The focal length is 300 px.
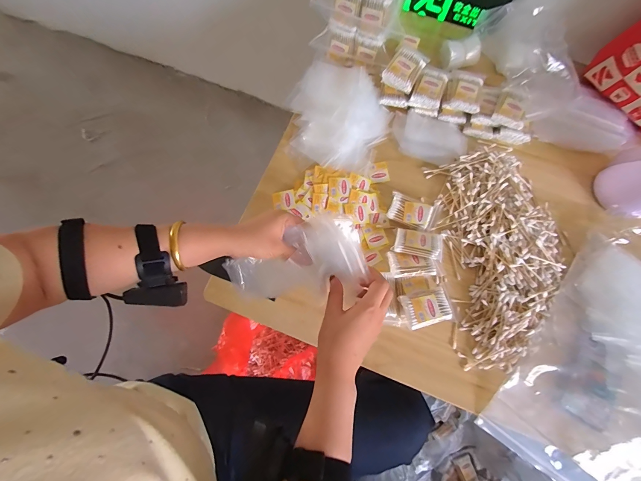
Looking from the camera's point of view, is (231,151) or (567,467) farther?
(231,151)

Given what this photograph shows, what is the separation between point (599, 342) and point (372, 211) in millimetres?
426

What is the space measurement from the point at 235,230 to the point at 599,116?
2.511 ft

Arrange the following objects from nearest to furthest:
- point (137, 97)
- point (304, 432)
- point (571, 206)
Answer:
1. point (304, 432)
2. point (571, 206)
3. point (137, 97)

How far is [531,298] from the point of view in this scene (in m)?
0.490

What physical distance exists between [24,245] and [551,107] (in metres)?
0.831

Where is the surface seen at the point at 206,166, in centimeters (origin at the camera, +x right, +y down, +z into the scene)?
(-44.9, -29.1, 117.4)

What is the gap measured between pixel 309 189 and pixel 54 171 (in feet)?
3.968

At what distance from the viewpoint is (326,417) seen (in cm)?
30.1

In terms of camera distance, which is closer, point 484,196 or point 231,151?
point 484,196

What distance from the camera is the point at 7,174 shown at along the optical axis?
1.192 meters

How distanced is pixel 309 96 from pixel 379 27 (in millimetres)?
176

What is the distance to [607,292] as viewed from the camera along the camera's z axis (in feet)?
1.600

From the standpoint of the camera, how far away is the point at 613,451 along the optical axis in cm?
45.1

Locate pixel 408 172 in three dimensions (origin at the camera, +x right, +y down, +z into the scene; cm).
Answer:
(17.2, -13.3, 58.1)

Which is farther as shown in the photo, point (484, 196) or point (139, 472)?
point (484, 196)

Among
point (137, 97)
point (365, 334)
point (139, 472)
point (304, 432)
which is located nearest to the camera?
point (139, 472)

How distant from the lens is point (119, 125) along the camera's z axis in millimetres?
1148

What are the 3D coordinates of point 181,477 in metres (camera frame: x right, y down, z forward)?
(-0.112, 0.191, 0.240)

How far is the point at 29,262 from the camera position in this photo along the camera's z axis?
1.013 ft

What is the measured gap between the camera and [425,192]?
1.873 feet

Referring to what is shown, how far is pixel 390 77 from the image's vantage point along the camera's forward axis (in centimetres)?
57.2

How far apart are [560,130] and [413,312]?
1.671 feet
